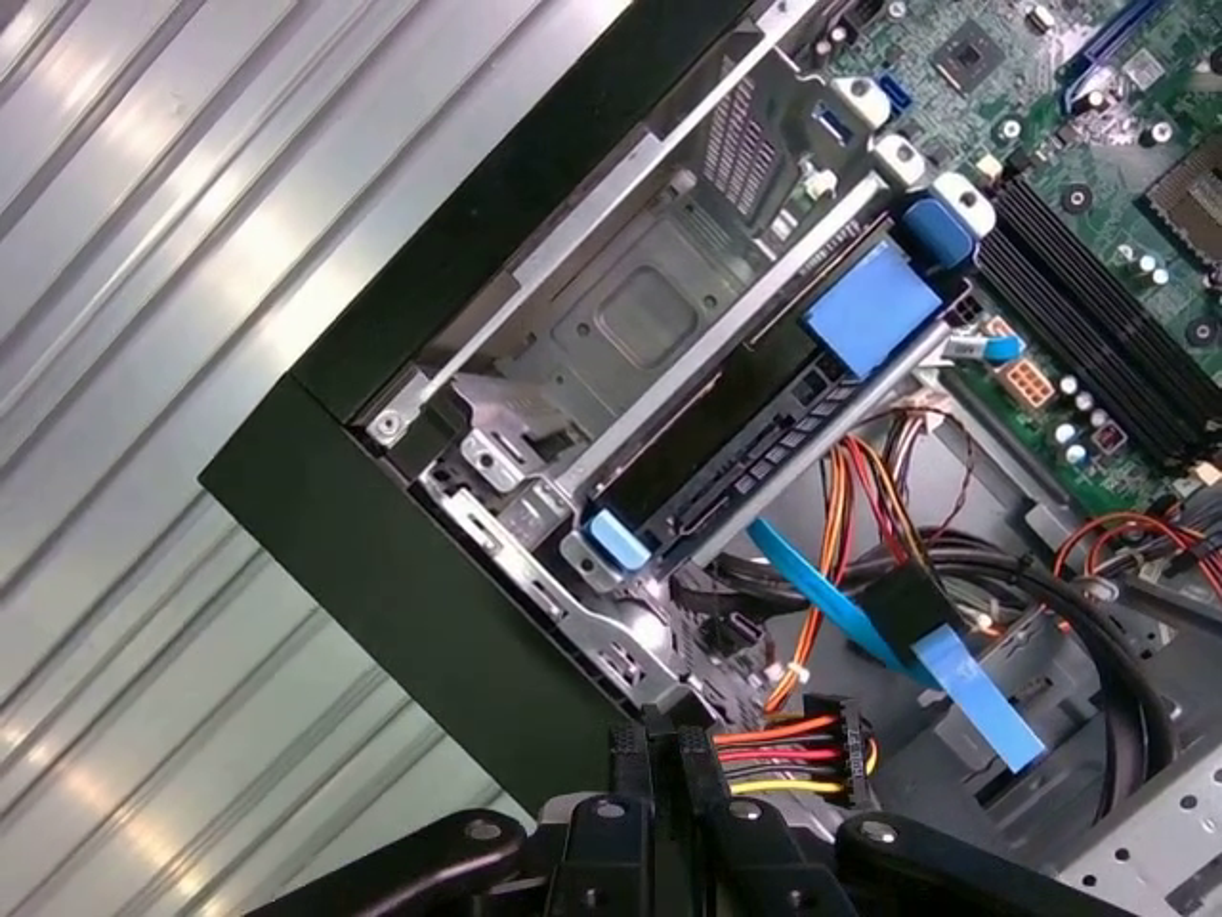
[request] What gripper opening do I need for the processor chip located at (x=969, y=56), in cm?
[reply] 2.3
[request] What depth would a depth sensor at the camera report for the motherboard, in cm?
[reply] 29.4
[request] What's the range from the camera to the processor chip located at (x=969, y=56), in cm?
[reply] 30.0
